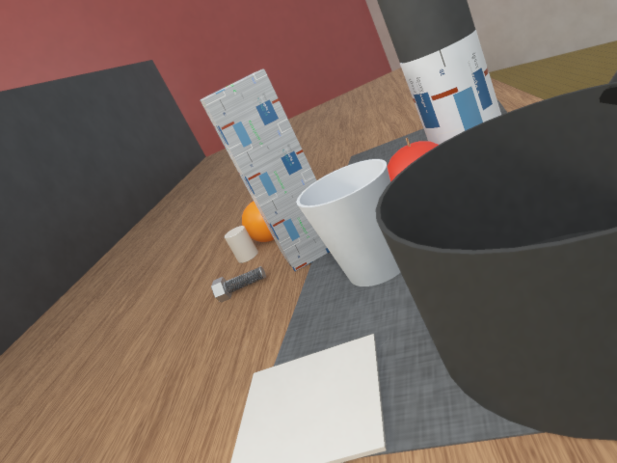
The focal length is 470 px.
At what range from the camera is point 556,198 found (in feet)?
1.203

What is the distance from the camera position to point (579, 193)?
35.8cm

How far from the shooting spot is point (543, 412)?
0.236 metres

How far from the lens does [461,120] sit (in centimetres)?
52.6

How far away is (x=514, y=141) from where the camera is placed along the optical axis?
0.356 m

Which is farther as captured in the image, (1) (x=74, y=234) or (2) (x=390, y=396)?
(1) (x=74, y=234)

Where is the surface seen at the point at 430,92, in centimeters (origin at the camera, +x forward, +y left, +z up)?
(52.4, -13.6, 15.6)

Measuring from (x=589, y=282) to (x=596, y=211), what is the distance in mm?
205

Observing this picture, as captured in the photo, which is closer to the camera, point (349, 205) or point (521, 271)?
point (521, 271)

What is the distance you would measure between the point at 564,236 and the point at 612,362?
195 millimetres

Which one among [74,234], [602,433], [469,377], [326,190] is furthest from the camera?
[74,234]

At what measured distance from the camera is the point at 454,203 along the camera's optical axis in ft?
1.199

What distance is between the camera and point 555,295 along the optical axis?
0.196 m

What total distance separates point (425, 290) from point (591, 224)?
7.84 inches

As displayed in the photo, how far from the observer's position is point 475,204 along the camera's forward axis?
372 millimetres

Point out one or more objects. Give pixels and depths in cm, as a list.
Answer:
- cup (352, 220): 40.9 cm
- bolt (236, 284): 56.3 cm
- box (268, 162): 51.0 cm
- tile (315, 409): 32.9 cm

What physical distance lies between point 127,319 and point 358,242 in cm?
39.9

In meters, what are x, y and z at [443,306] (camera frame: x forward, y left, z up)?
(0.242, -0.070, -0.039)
